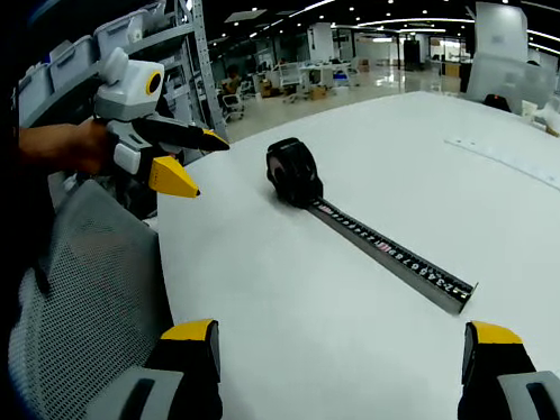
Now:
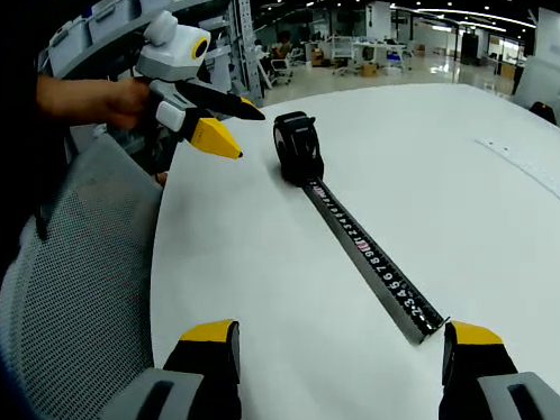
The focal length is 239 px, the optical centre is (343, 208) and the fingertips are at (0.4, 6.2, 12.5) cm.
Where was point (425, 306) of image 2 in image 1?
[454, 281]
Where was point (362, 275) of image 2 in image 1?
[391, 272]
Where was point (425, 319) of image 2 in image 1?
[457, 291]
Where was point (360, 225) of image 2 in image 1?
[374, 230]
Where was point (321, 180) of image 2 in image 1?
[322, 199]
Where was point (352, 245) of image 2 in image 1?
[374, 249]
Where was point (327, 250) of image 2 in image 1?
[350, 260]
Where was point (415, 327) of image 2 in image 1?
[451, 299]
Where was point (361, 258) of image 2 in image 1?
[387, 258]
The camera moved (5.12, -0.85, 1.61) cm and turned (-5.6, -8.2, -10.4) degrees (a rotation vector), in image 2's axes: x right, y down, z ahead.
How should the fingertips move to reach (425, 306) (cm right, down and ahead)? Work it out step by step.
In image 1: (454, 281)
Lens distortion: too large to triangulate
Depth by eye ≈ 16.8 cm
Right of the camera ≈ 6.5 cm
Down from the camera ≈ 7.7 cm
From the fingertips = (right, down, depth) − fingertips = (6.5, 7.7, 16.8) − (0.4, 6.2, 12.5) = (6.1, 1.5, 4.3) cm
If I closed now, would that point be between the fingertips? no
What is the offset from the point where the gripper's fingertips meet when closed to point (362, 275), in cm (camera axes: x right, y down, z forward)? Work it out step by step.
In image 1: (391, 272)
Lens distortion: small
With the camera's turn undone = (391, 272) rotated by (5.6, 8.2, 10.4) degrees = (416, 260)
Parallax in x = 416 − 362 = 54 px
Pixels from centre = 416 − 343 = 73 px
Depth = (focal length × move right − pixels from centre × move ahead) ÷ parallax = (239 × 5.12 − 73 × 1.61) ÷ 54 = (1223.68 − 117.53) ÷ 54 = 1106.15 ÷ 54 = 20.5 cm
Right of the camera ≈ 1.7 cm
Down from the camera ≈ 6.0 cm
From the fingertips = (right, down, depth) − fingertips = (1.7, 6.0, 20.5) − (0.4, 6.2, 12.5) = (1.3, -0.2, 8.0) cm
If I closed now, would that point be between the fingertips? no
